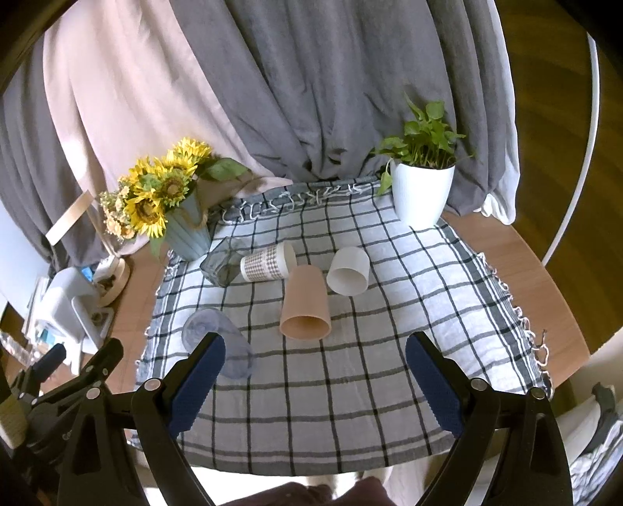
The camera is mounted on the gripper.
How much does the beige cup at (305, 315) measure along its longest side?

11.8 centimeters

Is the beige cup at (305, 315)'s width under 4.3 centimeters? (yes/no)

no

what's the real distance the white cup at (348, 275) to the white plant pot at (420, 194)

22.4 centimeters

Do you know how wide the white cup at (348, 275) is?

6.2 centimeters

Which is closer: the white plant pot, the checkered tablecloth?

the checkered tablecloth

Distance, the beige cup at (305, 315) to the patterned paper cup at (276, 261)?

13.2 centimeters

